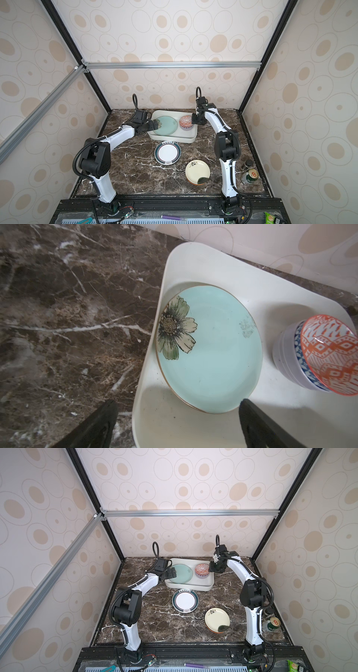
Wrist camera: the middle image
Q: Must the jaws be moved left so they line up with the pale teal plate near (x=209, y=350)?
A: No.
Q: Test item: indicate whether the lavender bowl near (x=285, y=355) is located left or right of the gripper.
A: Right.
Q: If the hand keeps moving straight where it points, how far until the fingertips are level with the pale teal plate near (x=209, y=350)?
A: About 124 mm.
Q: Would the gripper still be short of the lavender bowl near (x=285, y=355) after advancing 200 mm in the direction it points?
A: No.
